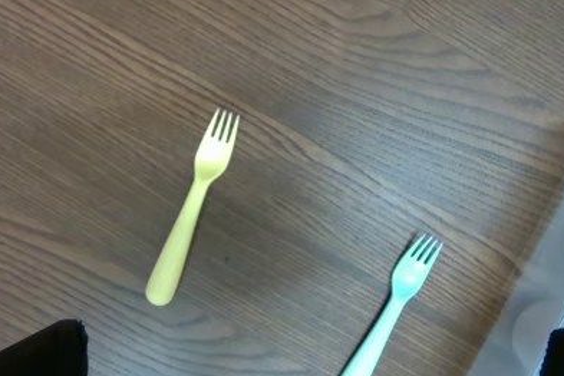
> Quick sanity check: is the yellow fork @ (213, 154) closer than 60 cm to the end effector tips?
Yes.
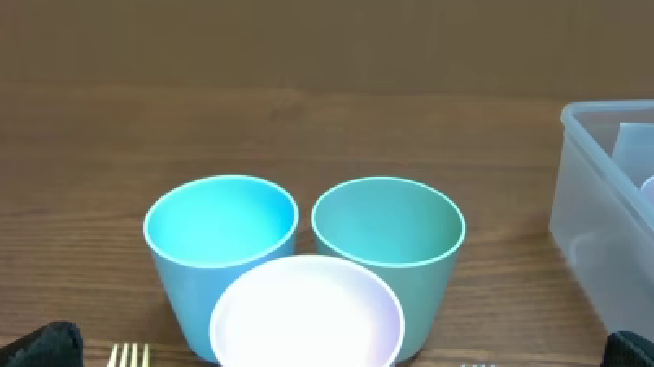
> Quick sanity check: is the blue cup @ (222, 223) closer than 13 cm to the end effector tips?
No.
